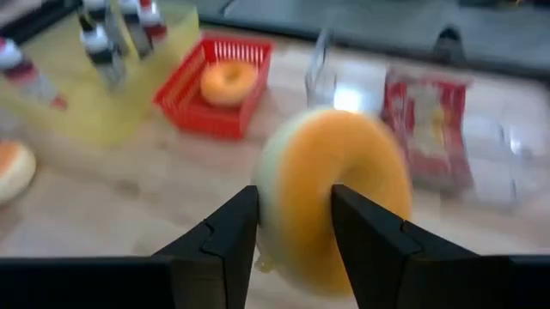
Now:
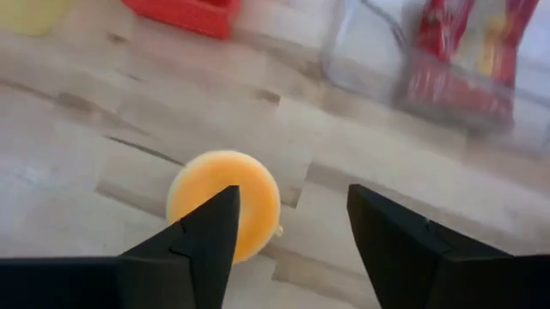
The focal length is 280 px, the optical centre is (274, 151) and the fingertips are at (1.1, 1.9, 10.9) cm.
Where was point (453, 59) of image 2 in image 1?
[410, 143]
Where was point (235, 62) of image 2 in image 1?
[246, 155]
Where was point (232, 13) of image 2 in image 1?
[244, 121]
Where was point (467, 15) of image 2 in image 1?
[413, 112]
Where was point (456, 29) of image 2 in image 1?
[408, 122]
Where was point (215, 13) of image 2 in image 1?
[231, 123]
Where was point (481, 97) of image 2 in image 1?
[440, 166]
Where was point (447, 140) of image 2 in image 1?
[424, 202]
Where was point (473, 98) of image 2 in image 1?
[431, 166]
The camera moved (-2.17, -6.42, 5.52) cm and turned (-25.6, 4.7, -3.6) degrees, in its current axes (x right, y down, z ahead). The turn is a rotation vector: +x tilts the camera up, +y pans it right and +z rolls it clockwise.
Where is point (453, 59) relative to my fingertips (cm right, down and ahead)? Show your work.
Same point in image 1: (410, 143)
Lens distortion: small
Corrected for the turn = (410, 143) rotated by (25.6, -4.7, 3.6) degrees = (400, 19)
Parallax in x = 400 - 453 = -53 px
Pixels from centre = 400 - 274 = 126 px
Depth = (focal length * move right - pixels from centre * move ahead) / parallax = (280 * (-2.17) - 126 * 5.52) / (-53) = (-607.6 - 695.52) / (-53) = -1303.12 / (-53) = 24.6 cm
Right of the camera ≈ 16.0 cm
Down from the camera ≈ -8.2 cm
From the fingertips = (right, down, depth) - fingertips = (16.0, -8.2, 24.6) - (1.1, 1.9, 10.9) = (14.9, -10.1, 13.7) cm
If I closed now, would that point be between the fingertips? no
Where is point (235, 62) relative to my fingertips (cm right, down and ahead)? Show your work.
Same point in image 1: (246, 155)
Lens distortion: small
Corrected for the turn = (246, 155) rotated by (25.6, -4.7, 3.6) degrees = (222, 18)
Parallax in y = 18 - 62 = -44 px
Pixels from centre = 18 - 151 = -133 px
Depth = (focal length * move down - pixels from centre * move ahead) / parallax = (280 * (-6.42) - (-133) * 5.52) / (-44) = (-1797.6 - (-734.16)) / (-44) = -1063.44 / (-44) = 24.2 cm
Right of the camera = (x - centre x) * depth / focal length = (235 - 274) * 24.2 / 280 = -3.4 cm
Down from the camera = (y - centre y) * depth / focal length = (62 - 151) * 24.2 / 280 = -7.7 cm
From the fingertips = (right, down, depth) - fingertips = (-3.4, -7.7, 24.2) - (1.1, 1.9, 10.9) = (-4.5, -9.6, 13.3) cm
If I closed now, would that point be between the fingertips? no
